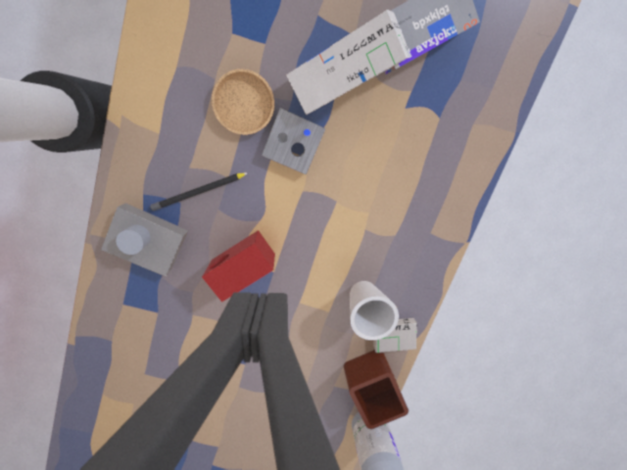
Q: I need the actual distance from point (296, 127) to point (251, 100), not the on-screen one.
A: 0.065 meters.
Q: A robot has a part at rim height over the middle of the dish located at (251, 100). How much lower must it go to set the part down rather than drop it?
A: 0.013 meters.
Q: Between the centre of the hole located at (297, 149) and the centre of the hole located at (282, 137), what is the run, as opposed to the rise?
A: 0.023 meters.
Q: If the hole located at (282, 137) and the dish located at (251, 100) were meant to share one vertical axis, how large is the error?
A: 0.061 meters.
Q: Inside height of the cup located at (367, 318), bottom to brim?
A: 0.067 meters.
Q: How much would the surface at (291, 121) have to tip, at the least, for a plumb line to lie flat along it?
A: 90 degrees.
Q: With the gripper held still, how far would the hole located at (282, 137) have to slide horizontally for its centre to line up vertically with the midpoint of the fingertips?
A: 0.054 meters.
